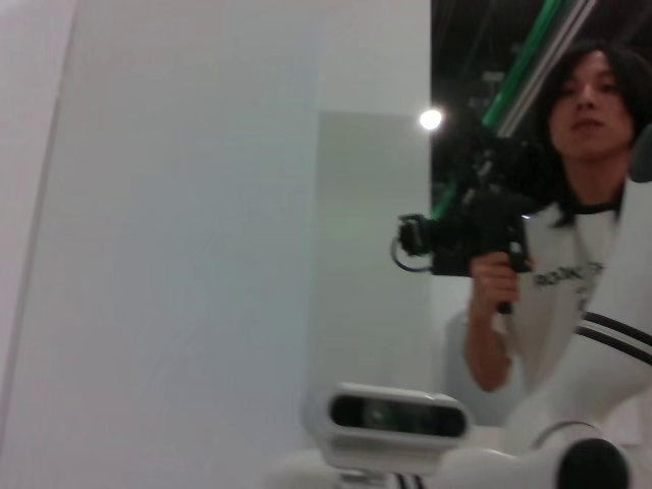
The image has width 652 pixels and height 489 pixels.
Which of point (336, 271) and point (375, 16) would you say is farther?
point (375, 16)

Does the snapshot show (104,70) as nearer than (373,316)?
Yes

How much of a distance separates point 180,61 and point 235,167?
0.190 m

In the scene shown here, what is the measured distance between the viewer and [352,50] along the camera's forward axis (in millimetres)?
2055

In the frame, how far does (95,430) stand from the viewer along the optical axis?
0.788 meters

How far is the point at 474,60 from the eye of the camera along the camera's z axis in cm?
460.3

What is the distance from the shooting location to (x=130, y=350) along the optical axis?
2.707 feet

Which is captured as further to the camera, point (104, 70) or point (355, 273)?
point (355, 273)

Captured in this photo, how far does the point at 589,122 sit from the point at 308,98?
0.478 meters

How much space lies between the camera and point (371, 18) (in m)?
2.123

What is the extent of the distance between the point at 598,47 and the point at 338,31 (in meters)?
1.155

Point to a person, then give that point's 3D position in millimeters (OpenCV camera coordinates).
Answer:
[569,204], at (446, -76, 1114)

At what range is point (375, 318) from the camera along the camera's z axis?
1.743 m

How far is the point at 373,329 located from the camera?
1730 mm

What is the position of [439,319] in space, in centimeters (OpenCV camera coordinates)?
(67.9, 40.9, 350.7)

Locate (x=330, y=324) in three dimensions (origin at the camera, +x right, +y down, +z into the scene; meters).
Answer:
(0.031, 0.214, 1.706)

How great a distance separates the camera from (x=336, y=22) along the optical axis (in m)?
2.086

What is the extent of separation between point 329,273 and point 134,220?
938 mm
